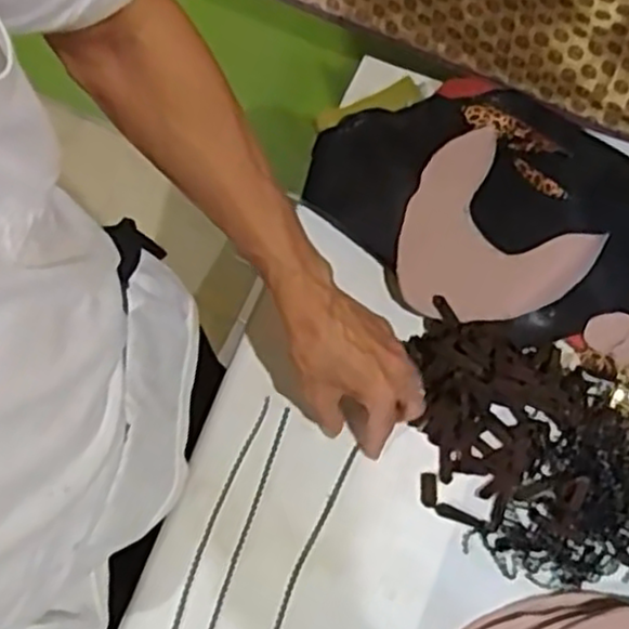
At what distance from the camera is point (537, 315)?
2.227ft

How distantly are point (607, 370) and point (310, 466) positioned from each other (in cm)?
26.7

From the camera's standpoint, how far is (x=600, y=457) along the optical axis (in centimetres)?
63.5

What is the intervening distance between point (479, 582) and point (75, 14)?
516mm

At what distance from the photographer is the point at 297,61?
1.043m

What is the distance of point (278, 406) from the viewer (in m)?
0.664

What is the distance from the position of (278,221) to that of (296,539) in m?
0.281

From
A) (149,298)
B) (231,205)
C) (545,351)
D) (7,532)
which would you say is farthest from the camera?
(545,351)

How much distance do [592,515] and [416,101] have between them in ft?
1.307

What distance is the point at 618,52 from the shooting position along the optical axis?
2.484 ft

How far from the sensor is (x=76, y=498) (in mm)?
411

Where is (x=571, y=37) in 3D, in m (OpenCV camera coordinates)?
(0.255, -0.276, 0.766)

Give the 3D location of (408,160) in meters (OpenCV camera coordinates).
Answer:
(0.085, -0.139, 0.692)

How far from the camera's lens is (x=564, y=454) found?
645mm

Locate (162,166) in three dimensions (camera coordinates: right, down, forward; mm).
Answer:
(-95, -93, 477)

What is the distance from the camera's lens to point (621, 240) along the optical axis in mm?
682

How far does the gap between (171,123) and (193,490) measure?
33.9 centimetres

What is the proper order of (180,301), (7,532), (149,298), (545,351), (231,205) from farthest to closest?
(545,351)
(180,301)
(149,298)
(231,205)
(7,532)

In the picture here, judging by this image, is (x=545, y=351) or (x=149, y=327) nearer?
(x=149, y=327)

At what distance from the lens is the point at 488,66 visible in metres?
0.844

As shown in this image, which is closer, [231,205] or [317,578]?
[231,205]

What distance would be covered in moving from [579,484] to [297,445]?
23.2cm

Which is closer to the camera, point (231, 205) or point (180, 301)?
point (231, 205)
